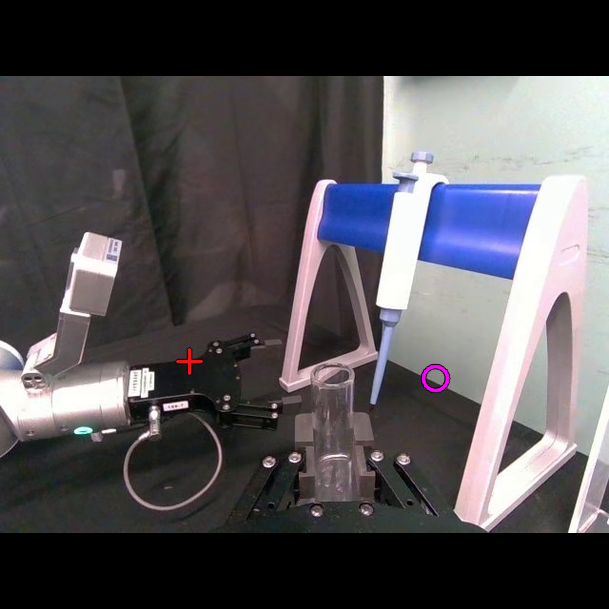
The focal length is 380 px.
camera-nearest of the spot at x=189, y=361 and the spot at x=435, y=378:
spot at x=189, y=361
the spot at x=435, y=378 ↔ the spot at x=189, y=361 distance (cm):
70.9
